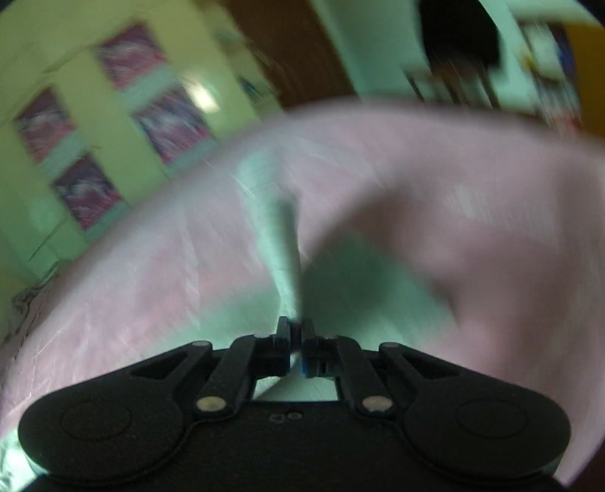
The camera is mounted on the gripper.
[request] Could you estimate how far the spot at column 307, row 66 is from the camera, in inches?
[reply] Somewhere near 94.8 inches.
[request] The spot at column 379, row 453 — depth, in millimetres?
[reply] About 43 millimetres.
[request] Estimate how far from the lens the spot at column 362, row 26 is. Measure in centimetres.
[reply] About 204.7 centimetres from the camera.
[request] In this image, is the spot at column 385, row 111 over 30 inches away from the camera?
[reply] no
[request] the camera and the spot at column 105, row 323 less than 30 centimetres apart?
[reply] no
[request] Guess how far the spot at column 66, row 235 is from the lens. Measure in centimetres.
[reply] About 152.7 centimetres from the camera.
